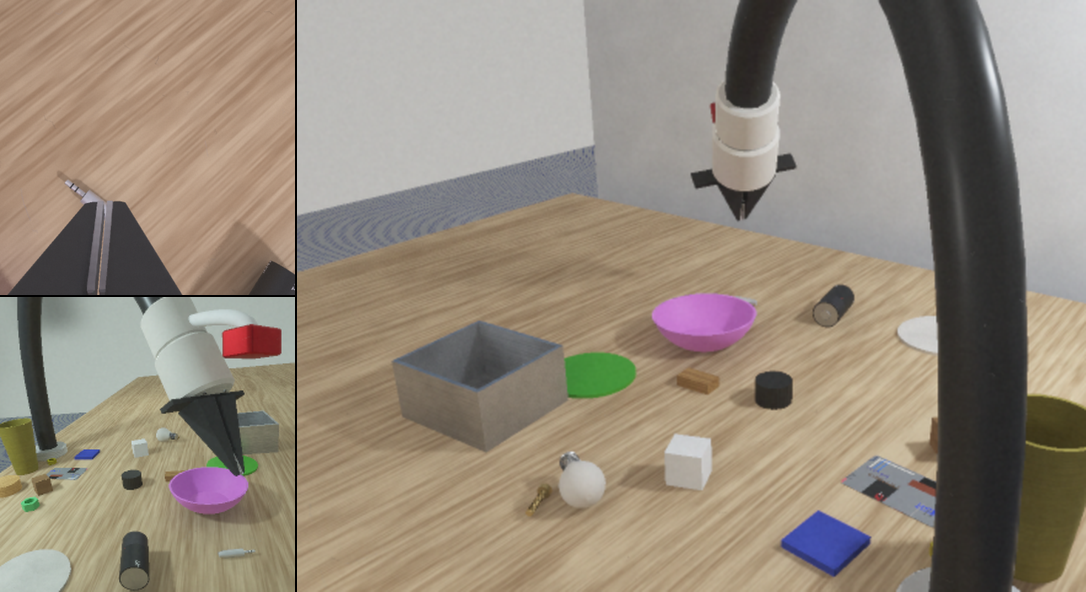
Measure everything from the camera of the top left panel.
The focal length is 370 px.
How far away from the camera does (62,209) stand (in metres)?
0.219

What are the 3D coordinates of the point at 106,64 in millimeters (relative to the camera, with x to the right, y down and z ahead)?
(-26, -52, 230)

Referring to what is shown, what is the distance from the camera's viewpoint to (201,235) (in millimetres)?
231

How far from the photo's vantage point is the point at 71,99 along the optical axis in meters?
0.225

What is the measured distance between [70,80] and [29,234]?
9.5cm

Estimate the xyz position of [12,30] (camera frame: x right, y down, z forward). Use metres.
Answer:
(-0.082, -0.071, 0.222)

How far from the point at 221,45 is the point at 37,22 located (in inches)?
4.67

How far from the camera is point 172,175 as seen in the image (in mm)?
231

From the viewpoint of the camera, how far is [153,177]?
22.9cm

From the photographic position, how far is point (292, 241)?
0.240 m

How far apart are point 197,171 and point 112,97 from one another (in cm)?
7.1

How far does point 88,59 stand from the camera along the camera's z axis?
228 mm

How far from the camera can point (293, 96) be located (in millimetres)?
248

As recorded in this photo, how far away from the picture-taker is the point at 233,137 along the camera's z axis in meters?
0.239

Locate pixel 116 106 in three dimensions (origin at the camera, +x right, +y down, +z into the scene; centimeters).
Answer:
(-1.9, -2.5, 22.9)
